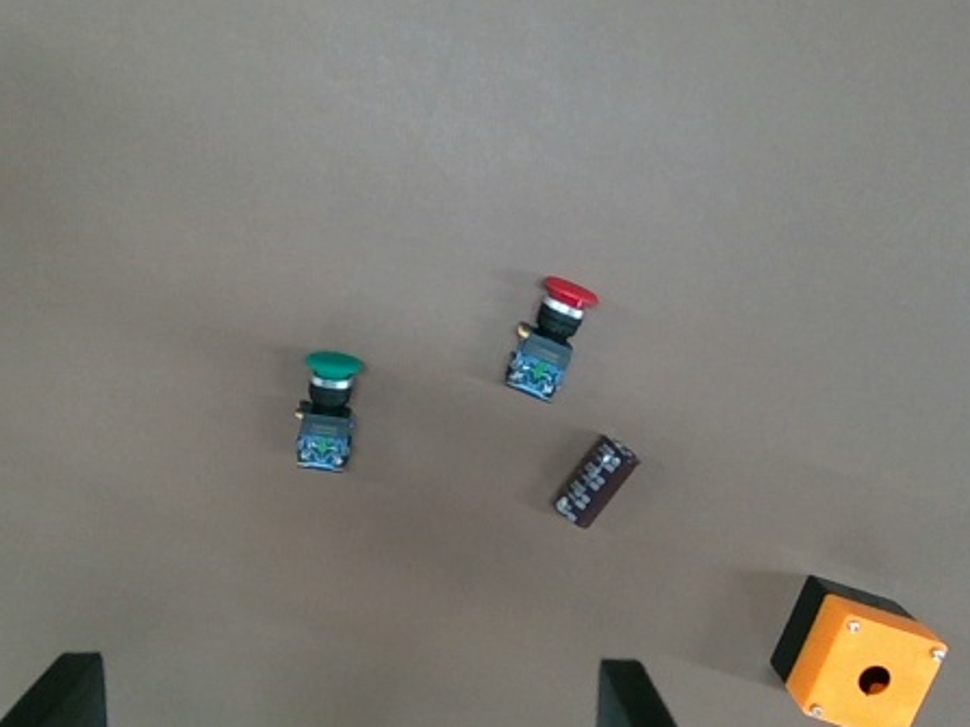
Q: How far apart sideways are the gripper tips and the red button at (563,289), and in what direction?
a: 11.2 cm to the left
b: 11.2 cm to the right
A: b
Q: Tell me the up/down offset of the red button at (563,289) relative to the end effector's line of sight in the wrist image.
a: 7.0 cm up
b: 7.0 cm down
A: a
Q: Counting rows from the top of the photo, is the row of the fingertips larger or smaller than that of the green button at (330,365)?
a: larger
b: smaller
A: a
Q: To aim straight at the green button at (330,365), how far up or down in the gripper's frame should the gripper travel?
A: 1.8 cm up
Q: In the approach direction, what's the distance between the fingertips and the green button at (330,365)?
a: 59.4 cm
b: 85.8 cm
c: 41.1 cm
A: c
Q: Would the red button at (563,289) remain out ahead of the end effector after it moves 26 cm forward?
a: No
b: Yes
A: b
